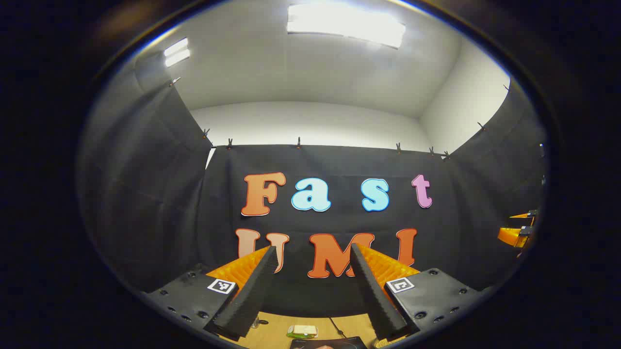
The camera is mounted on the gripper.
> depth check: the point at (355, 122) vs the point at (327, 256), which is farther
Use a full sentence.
Of the point at (355, 122) and the point at (327, 256), the one sitting further away is the point at (355, 122).
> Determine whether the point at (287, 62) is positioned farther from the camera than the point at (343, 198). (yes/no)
Yes
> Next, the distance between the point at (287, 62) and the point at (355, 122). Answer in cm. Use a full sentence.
Taking depth into account, the point at (287, 62) and the point at (355, 122) are 129.2 centimeters apart.
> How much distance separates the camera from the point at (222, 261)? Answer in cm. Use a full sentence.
The camera sees the point at (222, 261) at a depth of 68.0 centimeters.
